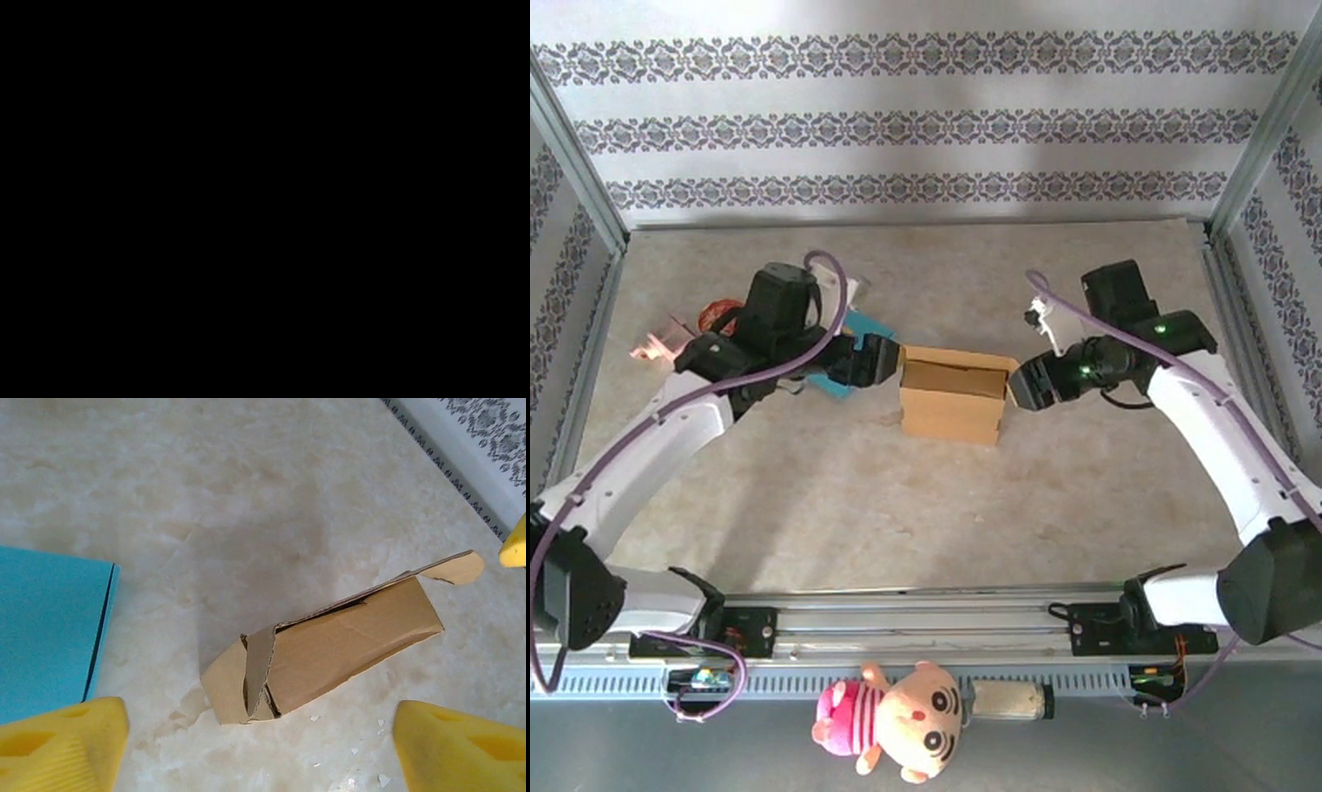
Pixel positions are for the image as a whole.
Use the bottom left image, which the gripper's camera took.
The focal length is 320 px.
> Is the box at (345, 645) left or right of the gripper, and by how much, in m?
Looks like 0.054 metres to the right.
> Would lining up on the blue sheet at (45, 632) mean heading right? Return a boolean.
false
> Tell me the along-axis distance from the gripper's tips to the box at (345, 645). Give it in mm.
102 millimetres from the fingertips.
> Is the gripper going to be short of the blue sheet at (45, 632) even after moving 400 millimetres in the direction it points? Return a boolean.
false
